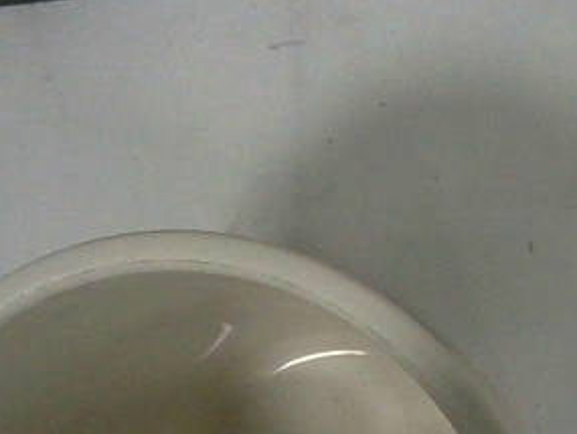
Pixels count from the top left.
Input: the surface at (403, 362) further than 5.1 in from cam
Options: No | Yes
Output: No
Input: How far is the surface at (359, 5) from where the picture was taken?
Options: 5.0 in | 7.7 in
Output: 7.7 in
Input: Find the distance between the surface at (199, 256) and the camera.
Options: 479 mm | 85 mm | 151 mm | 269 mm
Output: 85 mm
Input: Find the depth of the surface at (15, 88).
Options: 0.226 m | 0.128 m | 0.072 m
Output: 0.226 m
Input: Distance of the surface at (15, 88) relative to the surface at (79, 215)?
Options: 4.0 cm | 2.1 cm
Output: 4.0 cm
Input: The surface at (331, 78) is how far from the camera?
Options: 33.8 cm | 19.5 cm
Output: 19.5 cm
